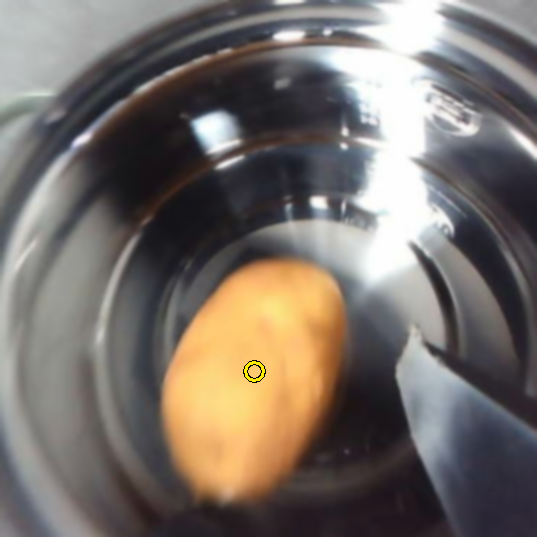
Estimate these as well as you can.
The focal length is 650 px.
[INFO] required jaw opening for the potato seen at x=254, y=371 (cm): 6
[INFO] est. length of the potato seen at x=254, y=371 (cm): 9
